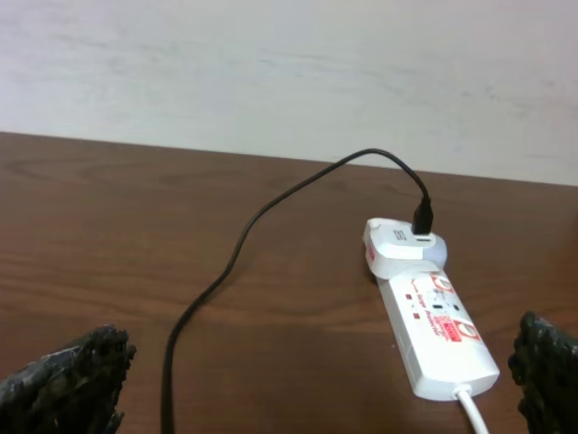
<question>What depth does the camera see the spot at pixel [92, 254] at? [inches] Round it.</question>
<answer>15 inches</answer>
<question>What depth does the camera see the spot at pixel [284, 412] at? [inches] Round it.</question>
<answer>10 inches</answer>
<question>What depth does the camera see the spot at pixel [438, 91] at? [inches] Round it.</question>
<answer>23 inches</answer>
<question>What depth does the camera see the spot at pixel [313, 359] at? [inches] Round it.</question>
<answer>12 inches</answer>
<question>What depth does the camera see the spot at pixel [102, 403] at? [inches] Round it.</question>
<answer>3 inches</answer>
<question>What depth does the camera see the spot at pixel [177, 154] at? [inches] Round it.</question>
<answer>23 inches</answer>
